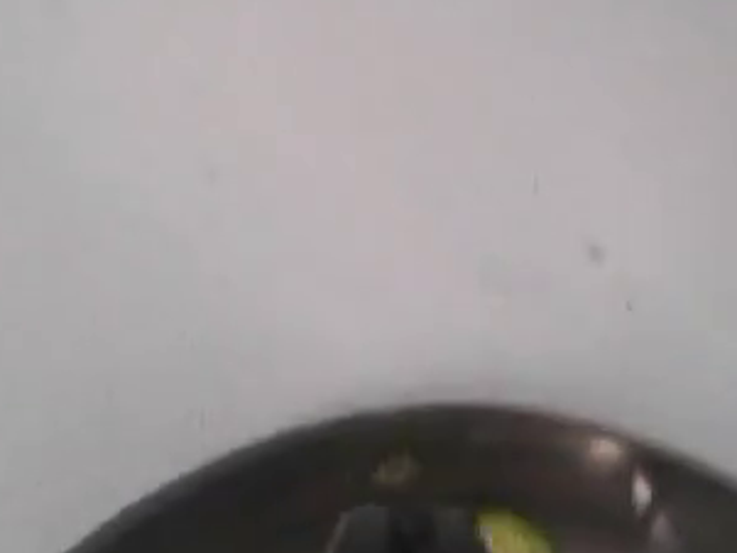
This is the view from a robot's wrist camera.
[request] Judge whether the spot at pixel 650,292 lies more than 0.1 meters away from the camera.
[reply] Yes
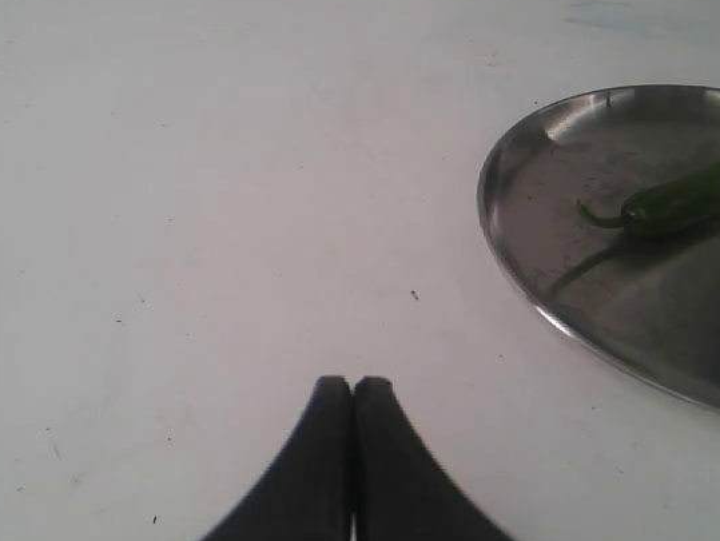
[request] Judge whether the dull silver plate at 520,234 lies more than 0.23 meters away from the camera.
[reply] Yes
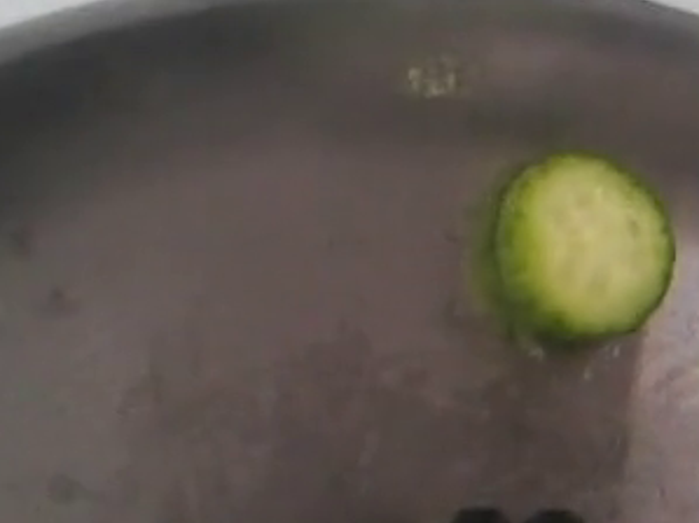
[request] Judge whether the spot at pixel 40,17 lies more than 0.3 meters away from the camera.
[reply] No
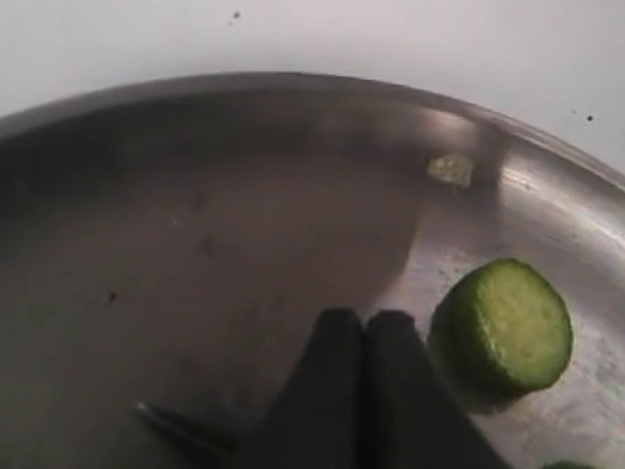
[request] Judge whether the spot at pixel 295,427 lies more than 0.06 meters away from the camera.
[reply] Yes
